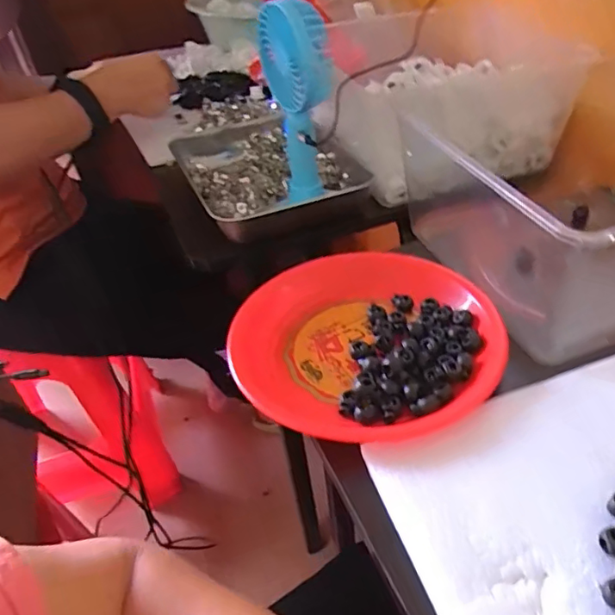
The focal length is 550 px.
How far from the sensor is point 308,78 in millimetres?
562

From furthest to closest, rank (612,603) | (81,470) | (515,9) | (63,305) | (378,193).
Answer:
(81,470) → (63,305) → (515,9) → (378,193) → (612,603)

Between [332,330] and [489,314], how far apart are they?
14.2 centimetres

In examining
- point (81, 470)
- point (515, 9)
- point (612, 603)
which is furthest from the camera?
point (81, 470)

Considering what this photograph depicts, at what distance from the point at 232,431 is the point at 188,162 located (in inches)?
29.25

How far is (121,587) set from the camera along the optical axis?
30.1 cm

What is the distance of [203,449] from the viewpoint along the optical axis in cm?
134.0

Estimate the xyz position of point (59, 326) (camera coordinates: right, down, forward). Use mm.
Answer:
(-383, 34, 911)

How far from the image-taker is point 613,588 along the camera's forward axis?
0.288m

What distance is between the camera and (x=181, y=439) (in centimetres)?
134.9

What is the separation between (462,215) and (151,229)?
1.531ft

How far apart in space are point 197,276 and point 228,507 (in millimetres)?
584

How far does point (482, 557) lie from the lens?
0.321m

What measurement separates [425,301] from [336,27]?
18.07 inches

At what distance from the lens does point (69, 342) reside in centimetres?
93.0

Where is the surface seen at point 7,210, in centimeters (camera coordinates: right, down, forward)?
(-38.9, -12.4, 78.0)

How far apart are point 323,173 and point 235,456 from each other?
0.801 m

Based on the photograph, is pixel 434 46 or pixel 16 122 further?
pixel 434 46

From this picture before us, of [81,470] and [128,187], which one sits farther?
[81,470]

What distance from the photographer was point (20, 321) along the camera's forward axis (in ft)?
2.916

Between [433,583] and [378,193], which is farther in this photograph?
[378,193]

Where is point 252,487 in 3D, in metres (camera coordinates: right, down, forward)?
(-0.119, 0.407, 1.230)

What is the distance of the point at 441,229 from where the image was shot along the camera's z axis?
0.614 meters
